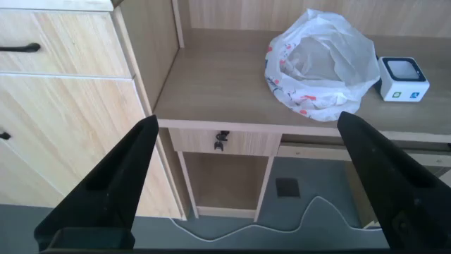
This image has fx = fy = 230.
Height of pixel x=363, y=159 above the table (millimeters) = 324
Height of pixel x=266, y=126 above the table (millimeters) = 0
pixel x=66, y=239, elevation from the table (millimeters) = 344
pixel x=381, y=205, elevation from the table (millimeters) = 324
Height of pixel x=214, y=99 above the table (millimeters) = 0
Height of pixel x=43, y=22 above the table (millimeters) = 218
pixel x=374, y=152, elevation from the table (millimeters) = 332
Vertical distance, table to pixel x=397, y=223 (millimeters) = 329
